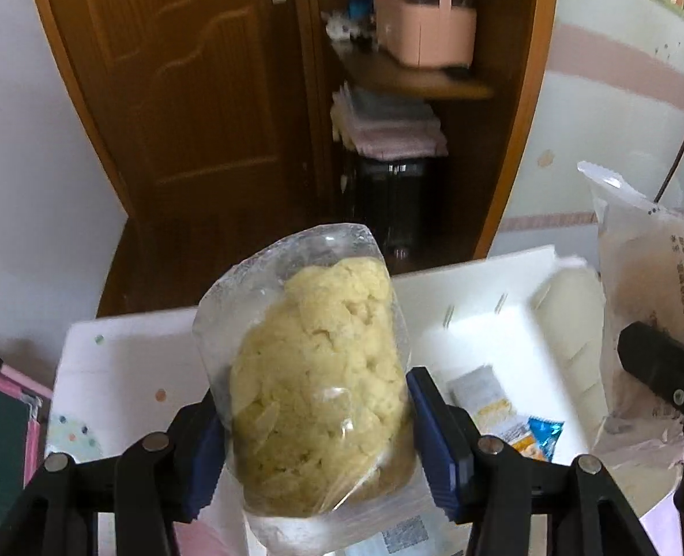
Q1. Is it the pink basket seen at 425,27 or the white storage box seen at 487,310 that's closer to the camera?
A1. the white storage box

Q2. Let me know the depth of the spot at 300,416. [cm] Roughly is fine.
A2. 9 cm

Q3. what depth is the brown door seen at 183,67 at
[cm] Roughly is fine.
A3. 95 cm

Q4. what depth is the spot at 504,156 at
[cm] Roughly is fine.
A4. 68 cm

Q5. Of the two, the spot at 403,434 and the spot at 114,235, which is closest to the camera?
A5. the spot at 403,434

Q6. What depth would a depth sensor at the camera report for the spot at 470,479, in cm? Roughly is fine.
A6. 7 cm

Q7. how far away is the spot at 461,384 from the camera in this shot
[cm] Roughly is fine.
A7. 28 cm

